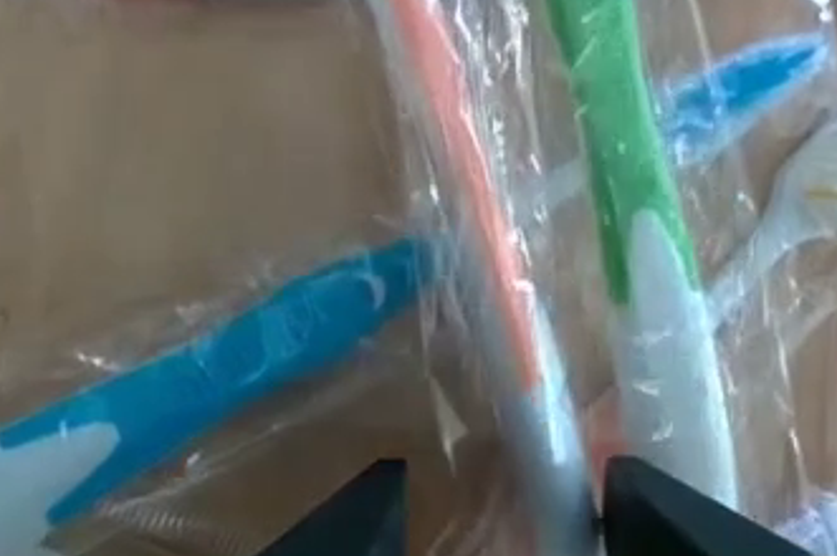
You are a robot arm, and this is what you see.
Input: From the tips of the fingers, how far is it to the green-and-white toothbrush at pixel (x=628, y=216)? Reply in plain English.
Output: About 0.04 m straight-line.
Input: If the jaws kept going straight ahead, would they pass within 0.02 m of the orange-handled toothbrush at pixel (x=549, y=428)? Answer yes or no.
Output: Yes.
